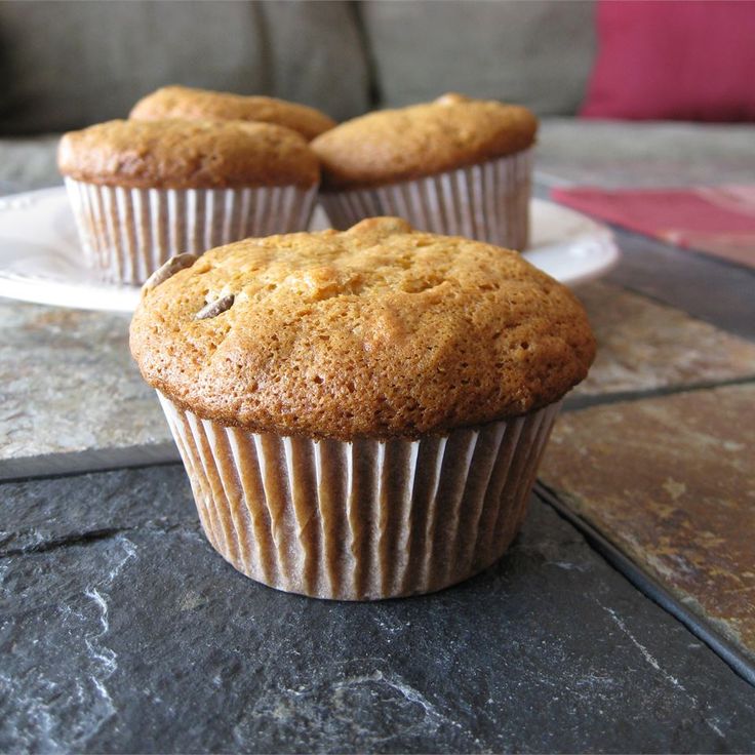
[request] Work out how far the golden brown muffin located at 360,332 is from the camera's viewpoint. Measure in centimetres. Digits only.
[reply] 22.0
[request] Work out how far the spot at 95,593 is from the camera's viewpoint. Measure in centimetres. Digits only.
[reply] 23.3
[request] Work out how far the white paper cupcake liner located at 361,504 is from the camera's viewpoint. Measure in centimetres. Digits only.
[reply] 22.8
